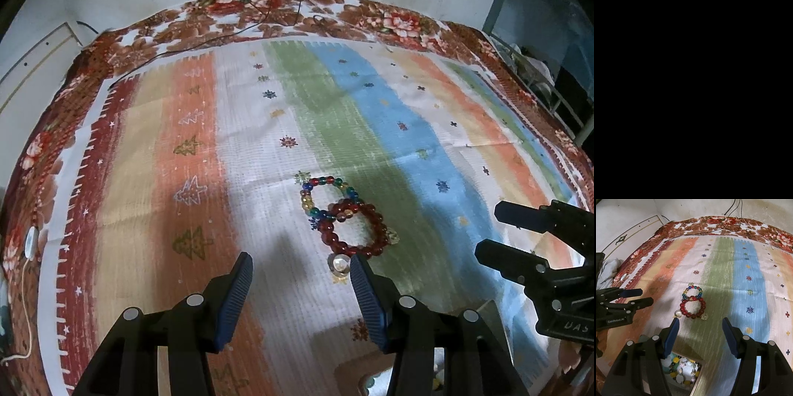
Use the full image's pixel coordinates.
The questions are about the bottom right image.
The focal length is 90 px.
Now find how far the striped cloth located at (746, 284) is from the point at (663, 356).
The vector from the point at (663, 356) to the striped cloth located at (746, 284) has a length of 294 millimetres.
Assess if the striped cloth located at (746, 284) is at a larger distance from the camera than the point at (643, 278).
no
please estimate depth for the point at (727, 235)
The distance from the camera to the point at (727, 235) comes out to 489 millimetres.
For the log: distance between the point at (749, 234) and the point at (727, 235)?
The real-world distance between the point at (749, 234) and the point at (727, 235) is approximately 200 millimetres.
